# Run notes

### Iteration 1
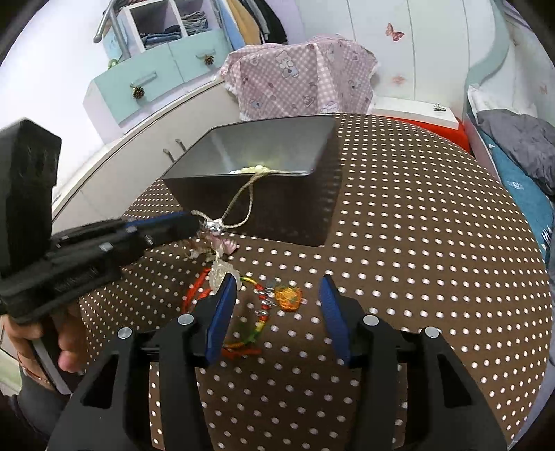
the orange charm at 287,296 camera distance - 13.5 cm
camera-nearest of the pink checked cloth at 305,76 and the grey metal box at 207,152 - the grey metal box

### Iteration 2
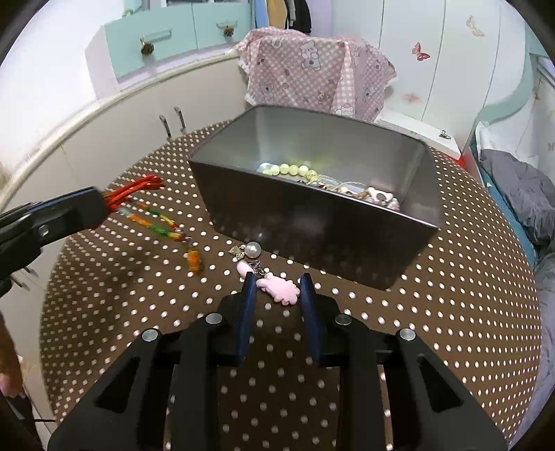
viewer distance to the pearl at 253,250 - 14.6 cm
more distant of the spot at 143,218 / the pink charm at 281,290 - the spot at 143,218
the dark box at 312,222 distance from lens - 10.9 cm
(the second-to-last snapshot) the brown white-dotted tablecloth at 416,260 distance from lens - 13.1 cm

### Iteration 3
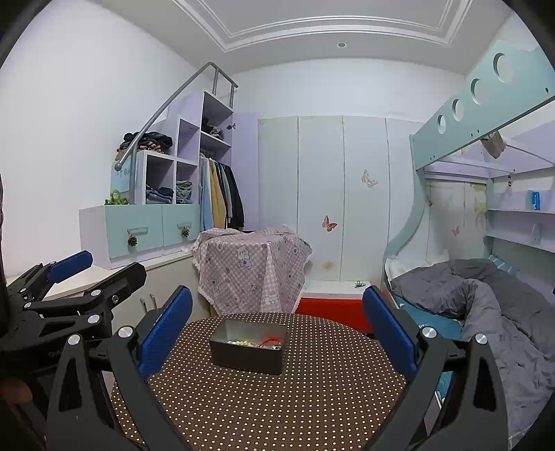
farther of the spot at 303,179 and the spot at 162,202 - the spot at 303,179
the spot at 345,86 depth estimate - 160.6 cm
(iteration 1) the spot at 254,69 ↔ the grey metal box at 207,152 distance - 84.3 cm
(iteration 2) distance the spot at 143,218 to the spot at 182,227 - 5.0 cm
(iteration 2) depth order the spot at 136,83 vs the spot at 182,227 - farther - the spot at 136,83
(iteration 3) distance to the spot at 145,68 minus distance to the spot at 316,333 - 60.9 cm
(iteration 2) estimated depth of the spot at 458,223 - 15.7 cm
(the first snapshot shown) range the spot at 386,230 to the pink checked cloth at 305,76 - 82.0 cm
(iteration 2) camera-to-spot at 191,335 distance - 6.6 cm
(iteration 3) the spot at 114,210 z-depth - 76.7 cm
